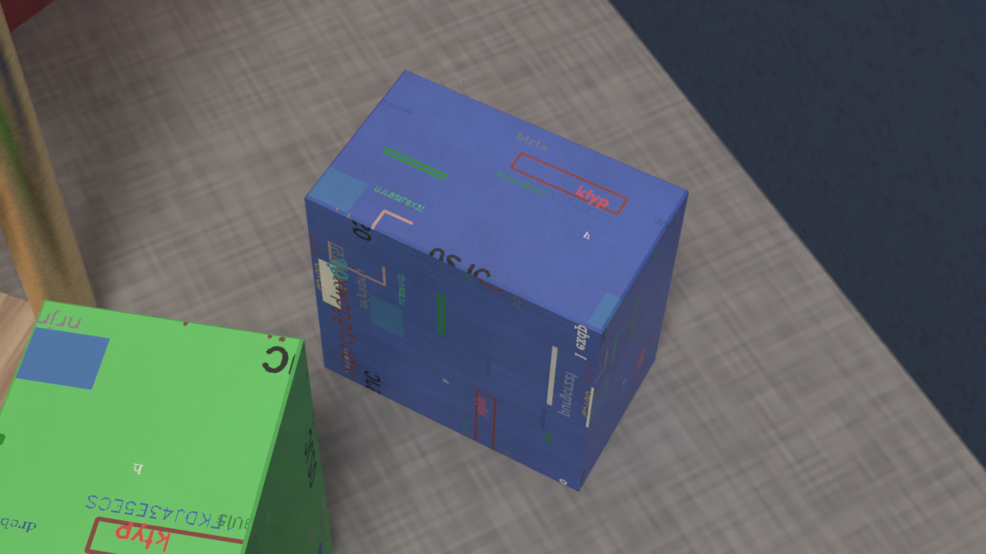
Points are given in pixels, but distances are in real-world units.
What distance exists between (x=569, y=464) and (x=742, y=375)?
0.238ft

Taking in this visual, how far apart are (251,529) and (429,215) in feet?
0.393

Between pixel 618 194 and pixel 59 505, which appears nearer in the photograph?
pixel 59 505

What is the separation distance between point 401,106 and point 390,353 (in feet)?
0.250

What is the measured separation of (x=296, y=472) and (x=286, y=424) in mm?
25

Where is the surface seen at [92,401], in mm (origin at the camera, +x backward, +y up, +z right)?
(-362, -28, -91)

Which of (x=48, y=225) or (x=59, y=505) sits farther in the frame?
(x=48, y=225)

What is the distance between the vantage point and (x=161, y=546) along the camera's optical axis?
1.121ft

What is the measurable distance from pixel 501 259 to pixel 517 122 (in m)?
0.049

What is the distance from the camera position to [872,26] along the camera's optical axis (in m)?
0.652

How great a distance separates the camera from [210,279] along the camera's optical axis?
1.740 ft

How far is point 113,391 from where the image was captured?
36.4cm

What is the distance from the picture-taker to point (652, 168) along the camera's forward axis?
0.562 metres

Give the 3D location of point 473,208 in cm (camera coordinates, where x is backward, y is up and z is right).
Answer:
(-43.7, 1.9, -0.5)

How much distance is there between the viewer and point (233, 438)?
357 mm

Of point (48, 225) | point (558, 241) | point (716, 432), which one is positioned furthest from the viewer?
point (716, 432)

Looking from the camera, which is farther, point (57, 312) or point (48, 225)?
point (48, 225)

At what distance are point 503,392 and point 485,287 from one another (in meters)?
0.049

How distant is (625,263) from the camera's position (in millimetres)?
427

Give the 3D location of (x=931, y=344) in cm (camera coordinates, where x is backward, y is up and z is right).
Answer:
(-70.6, -3.0, 19.4)

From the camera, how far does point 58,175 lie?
1.818ft

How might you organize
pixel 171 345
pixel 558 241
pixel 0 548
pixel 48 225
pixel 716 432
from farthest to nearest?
pixel 716 432, pixel 48 225, pixel 558 241, pixel 171 345, pixel 0 548

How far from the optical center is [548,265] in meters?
0.426
